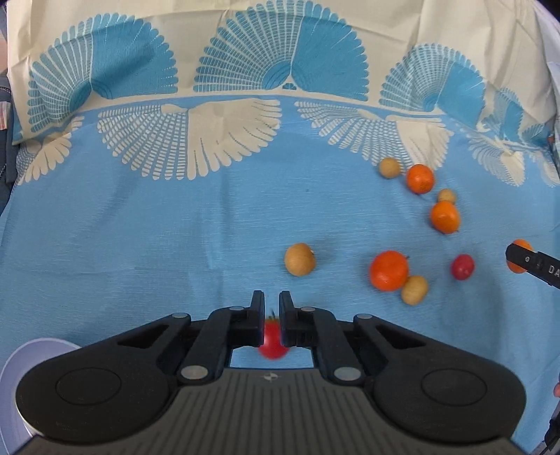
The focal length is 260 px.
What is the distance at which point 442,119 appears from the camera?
0.363 m

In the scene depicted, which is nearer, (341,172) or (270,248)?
(270,248)

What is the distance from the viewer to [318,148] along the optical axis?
31.0 centimetres

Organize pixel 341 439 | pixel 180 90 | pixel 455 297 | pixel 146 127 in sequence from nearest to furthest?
pixel 341 439, pixel 455 297, pixel 146 127, pixel 180 90

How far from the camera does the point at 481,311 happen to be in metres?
0.214

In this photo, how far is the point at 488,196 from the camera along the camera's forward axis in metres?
0.304

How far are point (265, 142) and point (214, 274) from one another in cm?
17.6

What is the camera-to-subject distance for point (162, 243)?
0.753ft

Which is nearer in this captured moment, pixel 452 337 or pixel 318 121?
pixel 452 337

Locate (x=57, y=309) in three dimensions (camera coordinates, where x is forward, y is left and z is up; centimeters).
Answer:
(18.1, 20.9, -7.3)

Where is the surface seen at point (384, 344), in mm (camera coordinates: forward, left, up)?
(72, -35, -35)

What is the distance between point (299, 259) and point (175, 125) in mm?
226

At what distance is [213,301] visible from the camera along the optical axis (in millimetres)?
210

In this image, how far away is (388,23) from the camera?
0.909 feet

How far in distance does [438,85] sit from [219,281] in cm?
48.7

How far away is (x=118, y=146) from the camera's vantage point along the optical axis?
0.262 m

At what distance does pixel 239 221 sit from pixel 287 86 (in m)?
0.234

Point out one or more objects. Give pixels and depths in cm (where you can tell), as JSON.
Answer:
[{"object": "tan longan", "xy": [299, 259], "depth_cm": 21.4}, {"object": "red cherry tomato", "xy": [272, 338]}]
